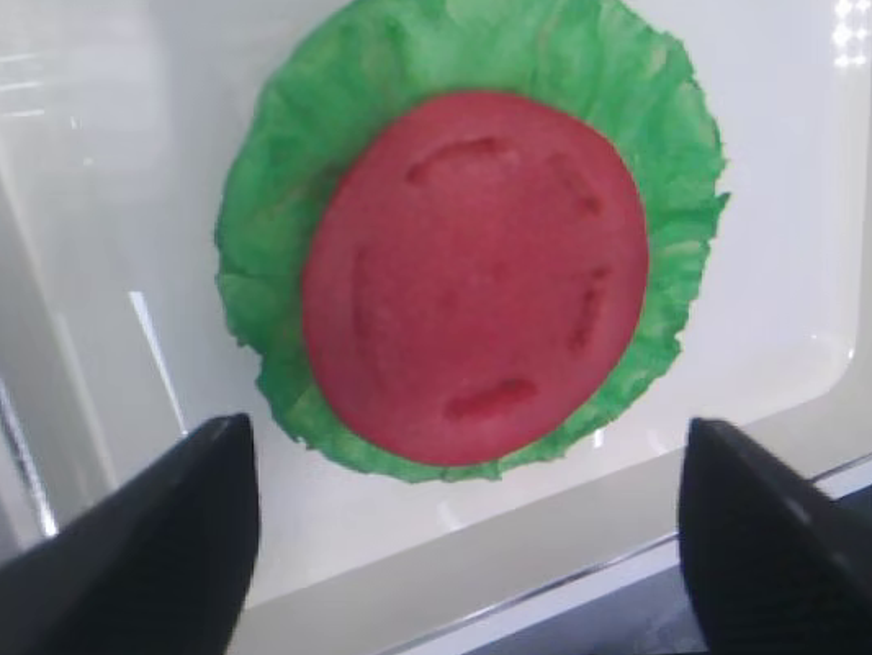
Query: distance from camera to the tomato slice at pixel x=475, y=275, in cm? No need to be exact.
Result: 17
